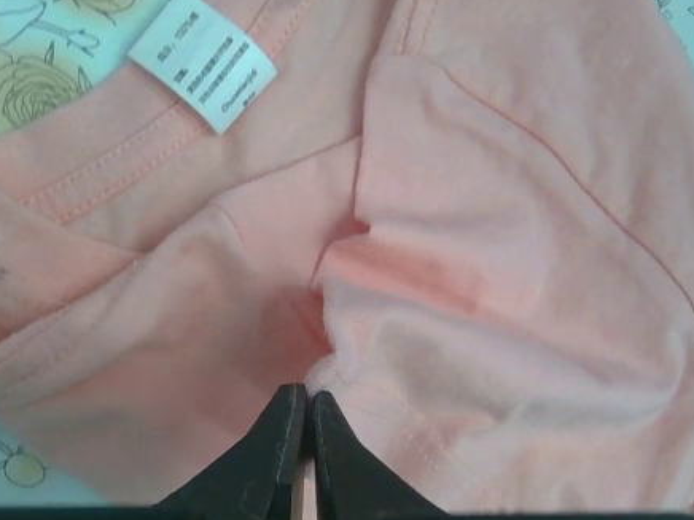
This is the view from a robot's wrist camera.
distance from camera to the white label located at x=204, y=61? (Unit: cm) Close to 17.0cm.
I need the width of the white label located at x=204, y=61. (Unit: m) The white label located at x=204, y=61: about 0.033m.
